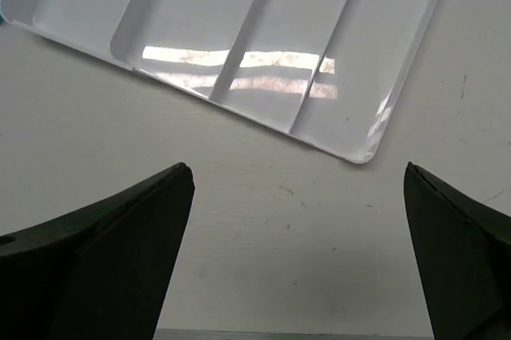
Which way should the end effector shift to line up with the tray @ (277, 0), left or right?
left

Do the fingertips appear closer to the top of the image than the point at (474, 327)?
yes

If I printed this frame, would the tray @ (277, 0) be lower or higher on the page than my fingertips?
higher

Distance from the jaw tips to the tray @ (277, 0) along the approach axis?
around 10.7 in

